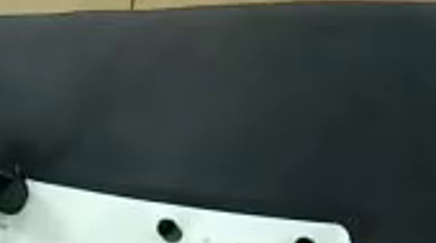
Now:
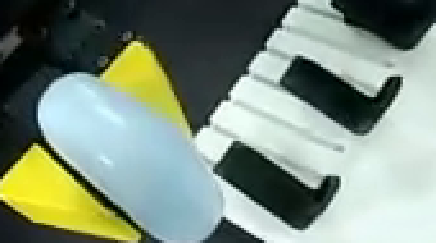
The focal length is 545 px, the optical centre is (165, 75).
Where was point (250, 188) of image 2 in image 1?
out of view
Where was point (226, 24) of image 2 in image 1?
out of view
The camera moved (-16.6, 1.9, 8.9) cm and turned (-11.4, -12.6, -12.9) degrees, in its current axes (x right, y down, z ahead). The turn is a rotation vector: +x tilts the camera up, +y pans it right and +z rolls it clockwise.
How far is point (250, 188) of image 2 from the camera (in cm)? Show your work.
Match in image 1: out of view, so can't triangulate
Estimated depth ≈ 25.4 cm
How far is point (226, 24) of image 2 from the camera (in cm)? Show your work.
Match in image 1: out of view, so can't triangulate
Estimated depth ≈ 36.5 cm
